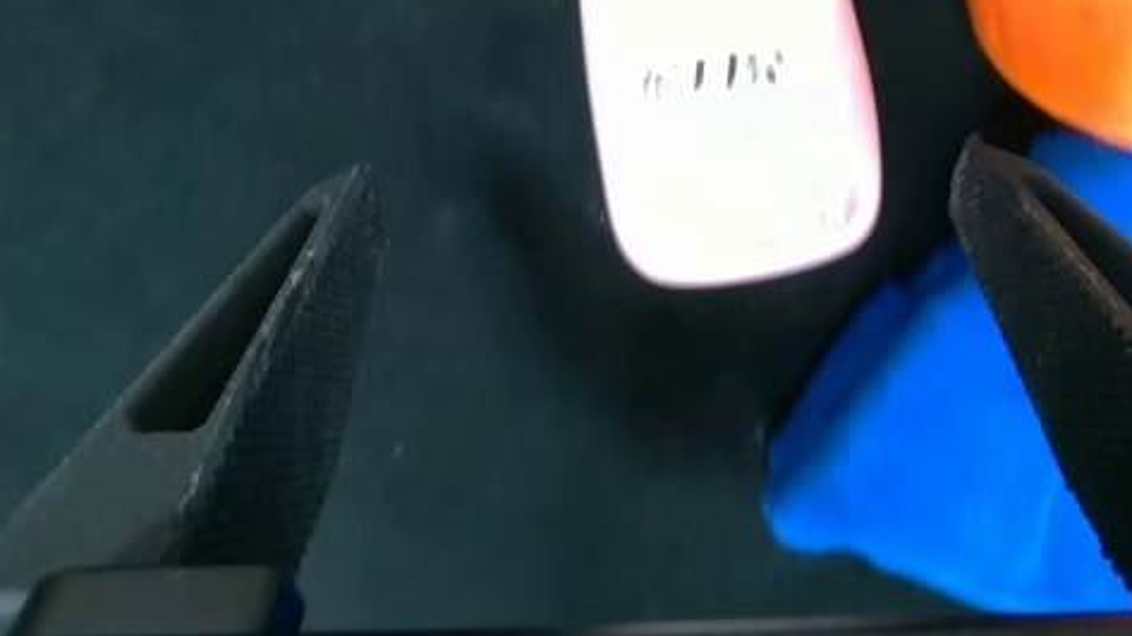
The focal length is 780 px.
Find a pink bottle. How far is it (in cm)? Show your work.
Pixel: (721, 41)
Edges: (583, 37), (855, 19)
Apparent size = √((855 - 583)² + (37 - 19)²) = 273 px
Physical size ≈ 4.7 cm
Depth = focal length · physical size / apparent size = 780 · 4.7 / 273 = 13.4 cm
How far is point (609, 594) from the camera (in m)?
0.214
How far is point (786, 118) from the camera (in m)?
0.136
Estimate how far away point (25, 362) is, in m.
0.184
